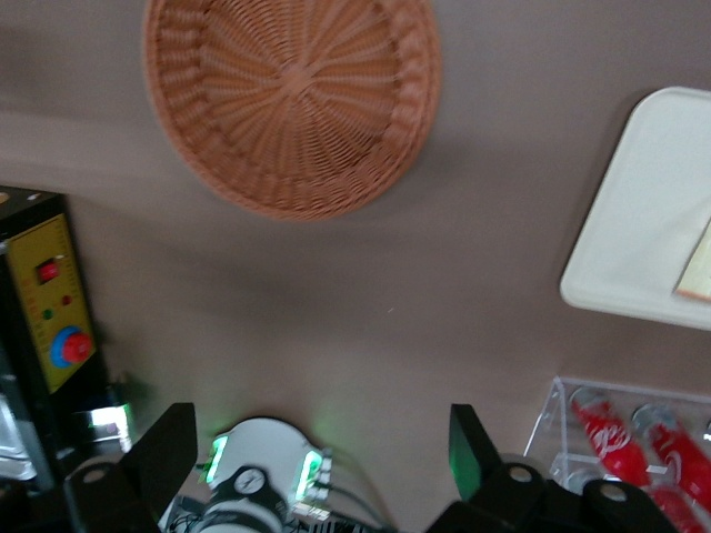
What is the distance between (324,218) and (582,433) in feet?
1.65

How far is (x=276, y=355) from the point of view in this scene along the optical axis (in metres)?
0.66

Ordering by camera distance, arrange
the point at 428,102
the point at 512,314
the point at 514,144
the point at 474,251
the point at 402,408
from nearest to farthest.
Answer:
1. the point at 428,102
2. the point at 514,144
3. the point at 474,251
4. the point at 512,314
5. the point at 402,408

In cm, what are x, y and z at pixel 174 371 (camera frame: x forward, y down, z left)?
(69.7, 16.1, 29.8)

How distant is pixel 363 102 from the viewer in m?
0.46

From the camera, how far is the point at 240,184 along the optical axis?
0.49 meters

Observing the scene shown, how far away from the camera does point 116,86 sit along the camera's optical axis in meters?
0.49

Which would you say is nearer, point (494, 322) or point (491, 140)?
point (491, 140)

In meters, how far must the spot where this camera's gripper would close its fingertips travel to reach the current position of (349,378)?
0.52

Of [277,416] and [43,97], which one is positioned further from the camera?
[277,416]

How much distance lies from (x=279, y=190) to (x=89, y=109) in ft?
0.82

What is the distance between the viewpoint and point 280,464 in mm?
660

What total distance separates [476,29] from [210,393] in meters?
0.64

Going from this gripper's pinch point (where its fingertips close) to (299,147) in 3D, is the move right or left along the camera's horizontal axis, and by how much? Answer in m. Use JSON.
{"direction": "left", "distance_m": 0.055}

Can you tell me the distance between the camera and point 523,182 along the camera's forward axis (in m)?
0.50

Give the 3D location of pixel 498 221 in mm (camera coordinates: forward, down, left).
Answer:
(526, -62, -171)

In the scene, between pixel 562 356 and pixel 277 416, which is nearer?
pixel 562 356

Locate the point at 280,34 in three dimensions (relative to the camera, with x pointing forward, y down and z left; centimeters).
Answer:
(44.2, -24.5, 8.0)

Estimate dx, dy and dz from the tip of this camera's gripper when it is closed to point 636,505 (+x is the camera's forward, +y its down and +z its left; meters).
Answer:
(-0.072, -0.002, -0.071)

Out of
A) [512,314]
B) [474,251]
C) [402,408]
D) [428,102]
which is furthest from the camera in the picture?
[402,408]

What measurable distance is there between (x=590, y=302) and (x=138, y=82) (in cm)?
61.6

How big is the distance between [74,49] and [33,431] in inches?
19.66

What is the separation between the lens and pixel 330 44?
443 mm

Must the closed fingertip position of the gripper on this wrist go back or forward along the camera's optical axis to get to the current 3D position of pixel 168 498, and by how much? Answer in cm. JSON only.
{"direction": "back", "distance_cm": 3.8}

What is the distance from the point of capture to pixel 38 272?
53.0 centimetres

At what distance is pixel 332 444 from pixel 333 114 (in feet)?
1.78

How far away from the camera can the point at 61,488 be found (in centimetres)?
10.6
